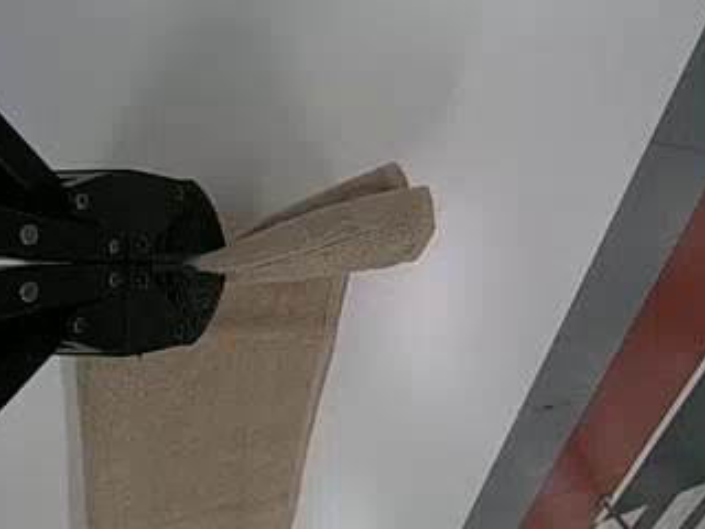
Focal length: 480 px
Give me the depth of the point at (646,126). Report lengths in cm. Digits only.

37.1

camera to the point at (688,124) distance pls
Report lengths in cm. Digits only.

155.3

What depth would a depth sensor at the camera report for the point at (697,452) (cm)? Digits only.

331.5

